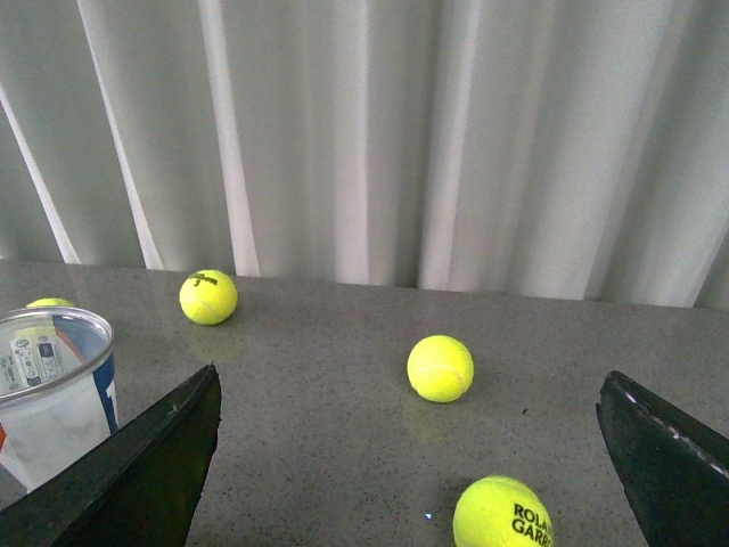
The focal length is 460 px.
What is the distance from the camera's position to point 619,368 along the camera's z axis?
52.6cm

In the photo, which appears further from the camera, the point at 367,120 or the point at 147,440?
the point at 367,120

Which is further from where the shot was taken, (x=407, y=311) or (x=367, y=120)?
(x=407, y=311)

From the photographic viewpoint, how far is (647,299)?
668 millimetres

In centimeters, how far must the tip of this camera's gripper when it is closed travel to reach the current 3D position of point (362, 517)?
31.0

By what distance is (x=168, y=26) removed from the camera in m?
0.536

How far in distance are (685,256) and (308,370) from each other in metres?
0.529

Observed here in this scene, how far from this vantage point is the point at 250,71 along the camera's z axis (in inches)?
21.25

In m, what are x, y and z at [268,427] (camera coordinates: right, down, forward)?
(-0.094, 0.144, 0.439)

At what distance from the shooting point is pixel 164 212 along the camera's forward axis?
0.652 meters

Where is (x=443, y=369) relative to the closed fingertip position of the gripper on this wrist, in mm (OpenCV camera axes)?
(68, 65, 339)

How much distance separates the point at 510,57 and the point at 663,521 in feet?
1.765

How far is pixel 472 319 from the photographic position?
1.996 ft

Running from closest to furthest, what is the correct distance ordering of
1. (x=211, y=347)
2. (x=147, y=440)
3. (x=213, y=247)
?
(x=147, y=440) < (x=211, y=347) < (x=213, y=247)

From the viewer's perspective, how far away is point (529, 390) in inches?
19.32

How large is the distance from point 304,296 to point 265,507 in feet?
1.067

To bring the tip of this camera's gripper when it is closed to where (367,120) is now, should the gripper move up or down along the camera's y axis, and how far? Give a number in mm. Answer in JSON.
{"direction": "up", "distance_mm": 215}

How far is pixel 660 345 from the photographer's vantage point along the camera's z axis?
22.20 inches

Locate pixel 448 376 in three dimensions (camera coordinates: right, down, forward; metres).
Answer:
(0.080, 0.095, 0.439)

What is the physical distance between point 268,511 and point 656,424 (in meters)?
0.351

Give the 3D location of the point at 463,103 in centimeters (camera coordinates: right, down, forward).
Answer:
(11.5, -20.7, 53.3)

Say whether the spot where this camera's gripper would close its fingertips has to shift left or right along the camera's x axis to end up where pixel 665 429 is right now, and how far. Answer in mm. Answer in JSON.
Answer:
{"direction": "right", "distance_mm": 45}

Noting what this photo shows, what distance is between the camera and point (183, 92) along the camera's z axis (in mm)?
581

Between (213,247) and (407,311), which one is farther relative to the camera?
(213,247)

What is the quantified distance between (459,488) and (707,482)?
0.346 meters

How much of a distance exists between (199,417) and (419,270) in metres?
0.603

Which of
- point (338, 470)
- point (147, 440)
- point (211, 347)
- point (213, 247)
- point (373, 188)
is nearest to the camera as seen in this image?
point (147, 440)
